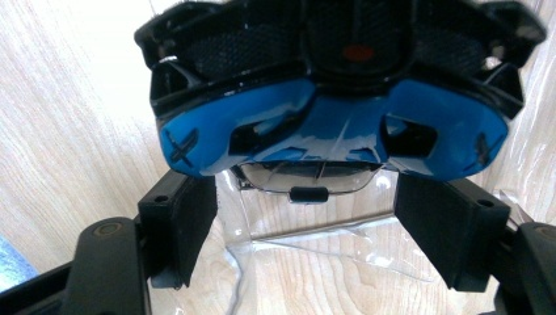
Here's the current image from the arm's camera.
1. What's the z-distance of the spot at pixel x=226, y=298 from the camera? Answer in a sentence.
That's 10.0 inches.
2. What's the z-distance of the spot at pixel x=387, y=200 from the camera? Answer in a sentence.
That's 8.5 inches.
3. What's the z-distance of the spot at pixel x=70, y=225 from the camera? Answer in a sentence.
That's 7.6 inches.
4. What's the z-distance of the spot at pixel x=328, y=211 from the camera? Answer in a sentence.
That's 8.4 inches.
